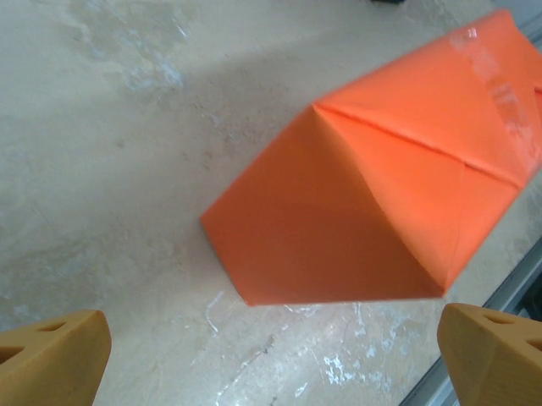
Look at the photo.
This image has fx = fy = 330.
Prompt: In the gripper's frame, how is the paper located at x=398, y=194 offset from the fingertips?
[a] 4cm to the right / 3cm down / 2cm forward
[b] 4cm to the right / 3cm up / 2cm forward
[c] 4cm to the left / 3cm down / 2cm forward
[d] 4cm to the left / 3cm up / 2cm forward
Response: [b]

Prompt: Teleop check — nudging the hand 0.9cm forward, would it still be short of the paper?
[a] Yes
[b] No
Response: [a]

